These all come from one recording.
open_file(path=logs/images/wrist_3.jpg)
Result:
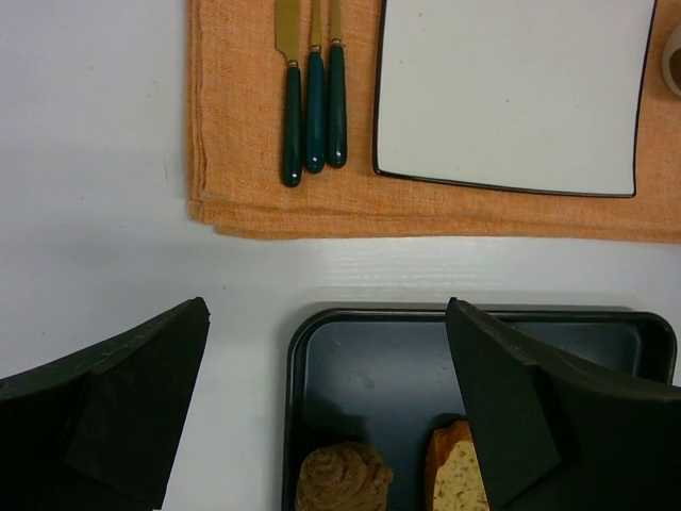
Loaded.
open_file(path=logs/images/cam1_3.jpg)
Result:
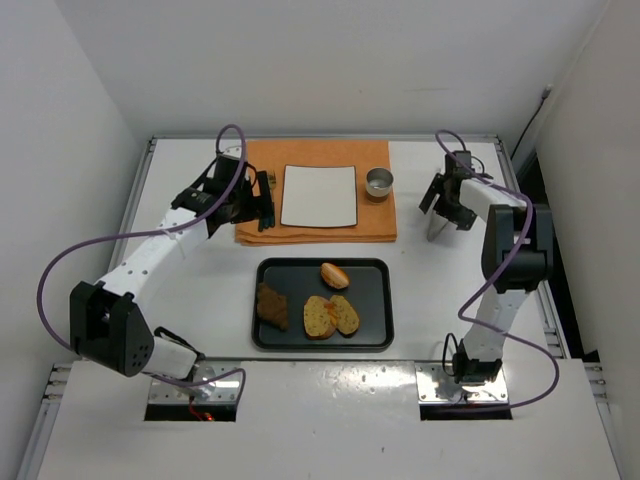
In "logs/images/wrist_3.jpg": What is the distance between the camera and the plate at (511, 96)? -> 31.5 centimetres
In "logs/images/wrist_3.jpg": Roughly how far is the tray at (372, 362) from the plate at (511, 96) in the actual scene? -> 23.4 centimetres
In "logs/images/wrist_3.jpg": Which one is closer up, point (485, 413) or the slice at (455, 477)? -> point (485, 413)
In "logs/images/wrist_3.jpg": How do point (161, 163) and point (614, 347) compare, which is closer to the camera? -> point (161, 163)
